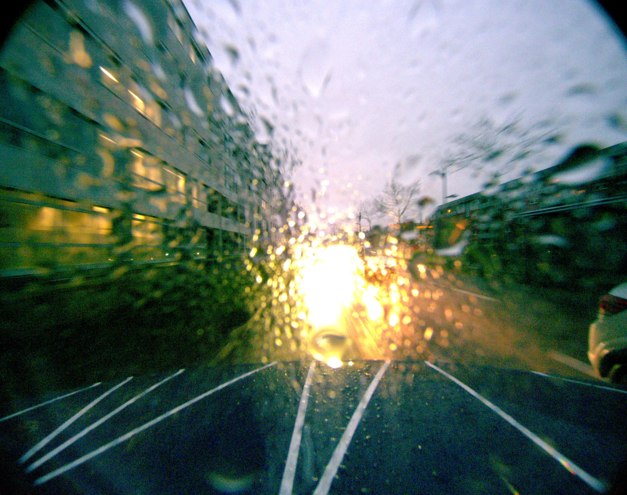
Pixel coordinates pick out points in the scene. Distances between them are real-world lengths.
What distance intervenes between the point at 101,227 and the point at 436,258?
1967 centimetres

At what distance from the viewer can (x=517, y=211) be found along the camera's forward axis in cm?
4799

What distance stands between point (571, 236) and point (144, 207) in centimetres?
1966

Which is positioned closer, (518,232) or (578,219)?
(578,219)

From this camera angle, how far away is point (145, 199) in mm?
12169

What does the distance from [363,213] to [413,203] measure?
12950 mm

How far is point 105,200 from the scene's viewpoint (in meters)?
9.86

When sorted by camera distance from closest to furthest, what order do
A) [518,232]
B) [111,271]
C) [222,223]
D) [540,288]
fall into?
[540,288]
[111,271]
[222,223]
[518,232]

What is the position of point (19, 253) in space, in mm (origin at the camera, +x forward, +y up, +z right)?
(7112, -130, -9546)

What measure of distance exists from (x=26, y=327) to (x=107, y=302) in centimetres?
164

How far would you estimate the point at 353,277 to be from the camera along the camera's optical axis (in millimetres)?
12163

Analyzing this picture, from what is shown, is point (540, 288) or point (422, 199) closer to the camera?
point (540, 288)

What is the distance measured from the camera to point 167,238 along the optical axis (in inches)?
642

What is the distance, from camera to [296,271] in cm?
1531

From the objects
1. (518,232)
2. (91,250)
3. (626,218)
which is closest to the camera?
(626,218)

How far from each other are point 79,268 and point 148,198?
497 cm

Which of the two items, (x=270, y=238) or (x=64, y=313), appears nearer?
(x=64, y=313)

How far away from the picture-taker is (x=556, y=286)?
2364mm

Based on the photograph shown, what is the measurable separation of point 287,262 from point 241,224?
10.8 metres

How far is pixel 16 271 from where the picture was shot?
712cm

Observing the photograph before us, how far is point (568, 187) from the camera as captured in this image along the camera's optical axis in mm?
38050

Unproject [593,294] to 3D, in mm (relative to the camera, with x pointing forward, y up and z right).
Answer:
(2034, -413, 2572)

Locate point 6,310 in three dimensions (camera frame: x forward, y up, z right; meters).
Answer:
(4.90, -1.34, -6.85)
